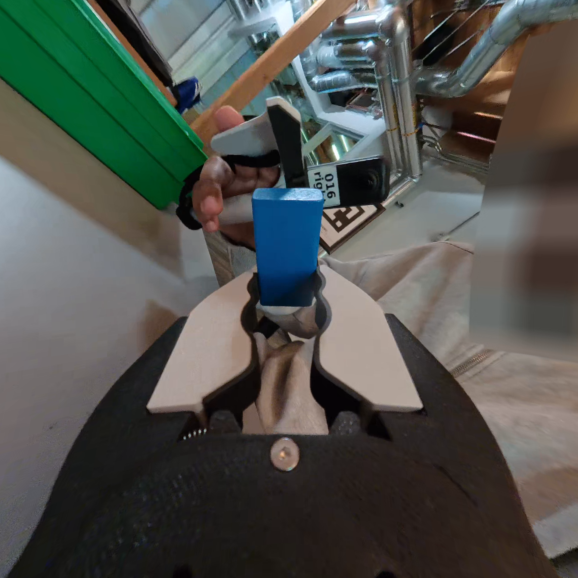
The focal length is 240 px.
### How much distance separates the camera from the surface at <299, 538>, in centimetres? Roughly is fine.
4 cm

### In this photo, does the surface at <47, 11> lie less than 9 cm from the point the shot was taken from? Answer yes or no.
no

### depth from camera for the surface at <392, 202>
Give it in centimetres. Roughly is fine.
303 cm

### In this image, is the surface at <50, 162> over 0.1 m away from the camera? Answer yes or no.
yes

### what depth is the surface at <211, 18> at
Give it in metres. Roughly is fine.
4.84 m

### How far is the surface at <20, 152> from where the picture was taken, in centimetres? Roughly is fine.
19 cm

